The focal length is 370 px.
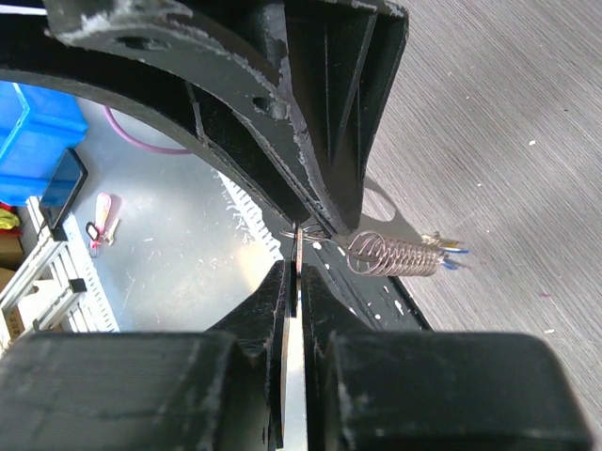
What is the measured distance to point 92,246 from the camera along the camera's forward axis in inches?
26.68

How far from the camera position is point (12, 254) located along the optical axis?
218.5cm

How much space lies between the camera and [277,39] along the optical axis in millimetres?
77

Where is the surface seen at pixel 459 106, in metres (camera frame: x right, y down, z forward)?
(0.169, -0.128, 0.394)

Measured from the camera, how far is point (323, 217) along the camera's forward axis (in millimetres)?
143

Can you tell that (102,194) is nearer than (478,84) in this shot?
No

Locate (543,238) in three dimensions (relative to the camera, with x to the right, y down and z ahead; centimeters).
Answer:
(23.5, 1.3, 35.6)

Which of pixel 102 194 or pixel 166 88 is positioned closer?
pixel 166 88

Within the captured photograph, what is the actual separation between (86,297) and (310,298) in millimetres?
732

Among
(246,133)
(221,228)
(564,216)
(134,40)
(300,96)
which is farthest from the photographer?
(221,228)

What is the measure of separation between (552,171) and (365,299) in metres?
0.235

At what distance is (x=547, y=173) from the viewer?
1.167 ft

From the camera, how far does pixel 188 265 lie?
1.873ft

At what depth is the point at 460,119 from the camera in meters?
0.393

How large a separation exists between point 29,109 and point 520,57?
2.310 ft

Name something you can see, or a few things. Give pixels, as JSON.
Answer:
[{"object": "keyring", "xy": [315, 236]}, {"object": "thin flat key", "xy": [298, 246]}, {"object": "silver wire coil", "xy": [394, 255]}]

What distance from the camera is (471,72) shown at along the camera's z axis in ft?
1.275

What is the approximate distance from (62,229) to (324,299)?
79.5cm
